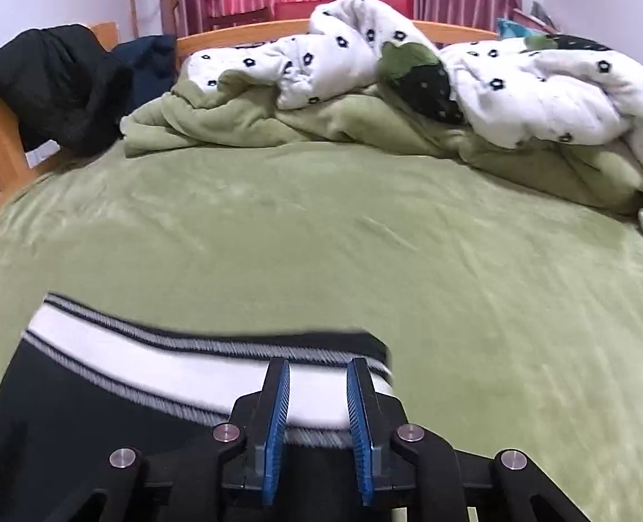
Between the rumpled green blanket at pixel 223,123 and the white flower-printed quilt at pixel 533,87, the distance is 559 mm.
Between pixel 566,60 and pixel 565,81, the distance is 46 mm.
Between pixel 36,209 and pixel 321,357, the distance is 704 mm.
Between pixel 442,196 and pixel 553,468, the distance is 373 mm.
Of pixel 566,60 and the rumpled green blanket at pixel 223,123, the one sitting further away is the rumpled green blanket at pixel 223,123.
